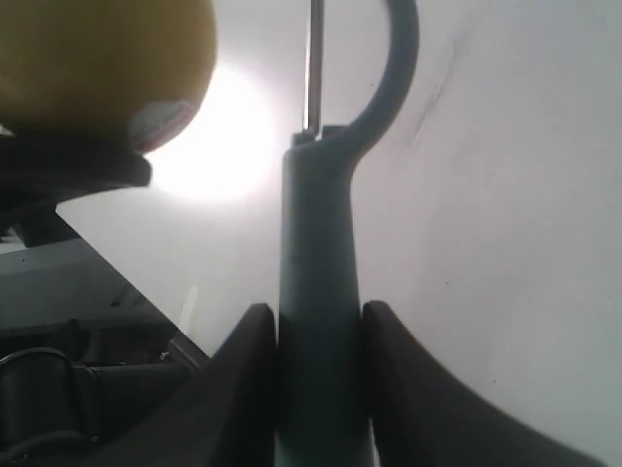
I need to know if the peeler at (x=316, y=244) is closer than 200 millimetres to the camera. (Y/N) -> Y
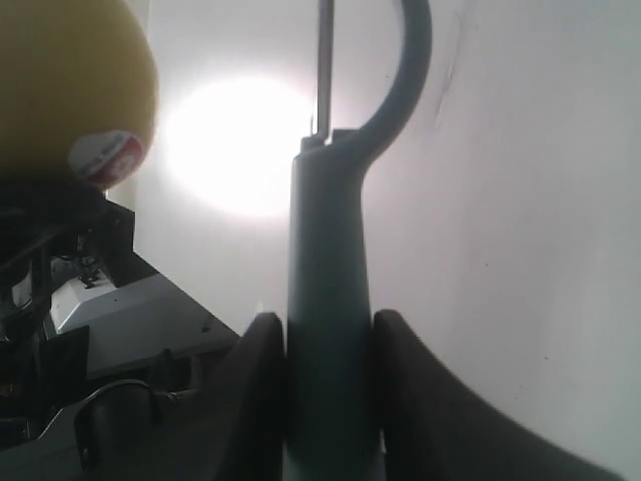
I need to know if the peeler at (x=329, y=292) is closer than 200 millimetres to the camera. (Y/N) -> Y
